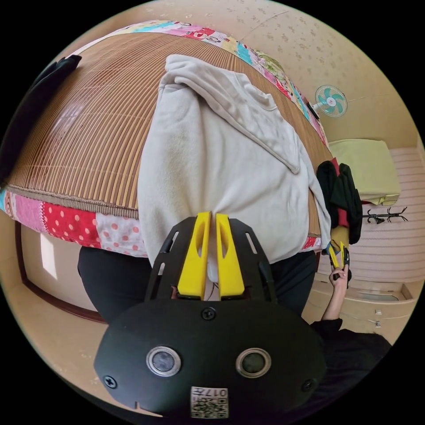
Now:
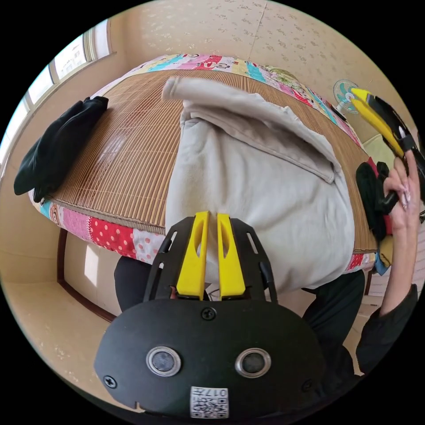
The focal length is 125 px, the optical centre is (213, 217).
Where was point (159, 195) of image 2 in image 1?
[126, 169]
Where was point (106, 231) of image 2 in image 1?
[63, 218]
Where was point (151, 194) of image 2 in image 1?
[116, 167]
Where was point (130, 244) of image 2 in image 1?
[93, 232]
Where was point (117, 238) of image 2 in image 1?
[77, 227]
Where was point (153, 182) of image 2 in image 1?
[119, 152]
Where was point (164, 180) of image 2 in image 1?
[133, 151]
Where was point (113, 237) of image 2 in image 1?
[71, 225]
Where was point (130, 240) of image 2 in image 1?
[93, 227]
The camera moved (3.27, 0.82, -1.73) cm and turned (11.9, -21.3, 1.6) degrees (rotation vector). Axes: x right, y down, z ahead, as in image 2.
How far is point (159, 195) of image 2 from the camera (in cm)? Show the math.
In image 1: (126, 169)
Lens distortion: too large to triangulate
Estimated depth ≈ 19.0 cm
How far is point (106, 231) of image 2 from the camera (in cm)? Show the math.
In image 1: (63, 218)
Lens distortion: too large to triangulate
Estimated depth ≈ 17.2 cm
